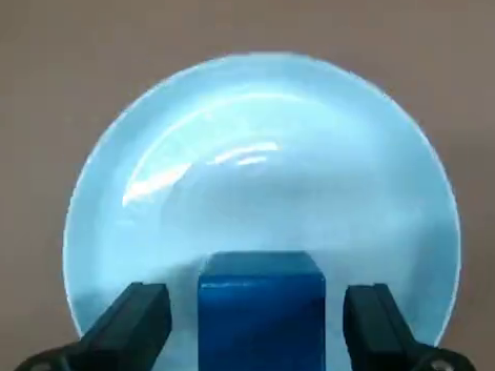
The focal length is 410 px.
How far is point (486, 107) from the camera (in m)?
0.22
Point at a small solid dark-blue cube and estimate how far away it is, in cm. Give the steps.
Pixel: (263, 326)
Endpoints: (198, 326), (324, 326)
Span in the image = 324 - 198 = 126 px
Actual span ~ 4.8 cm
Depth = focal length * actual span / span in the image = 410 * 4.8 / 126 = 15.6 cm
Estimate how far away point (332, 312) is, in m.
0.20
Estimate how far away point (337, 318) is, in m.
0.20
